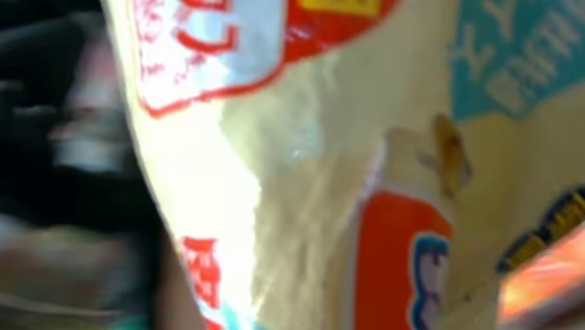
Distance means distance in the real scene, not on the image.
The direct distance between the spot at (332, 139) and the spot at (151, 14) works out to 1.3 inches.
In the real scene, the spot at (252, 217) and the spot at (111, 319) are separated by 18.0 inches, point to point.
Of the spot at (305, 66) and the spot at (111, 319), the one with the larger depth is the spot at (111, 319).
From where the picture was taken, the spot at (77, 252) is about 19.8 inches away.
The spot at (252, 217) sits 2.5 inches from the camera.
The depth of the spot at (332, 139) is 2.5 inches.
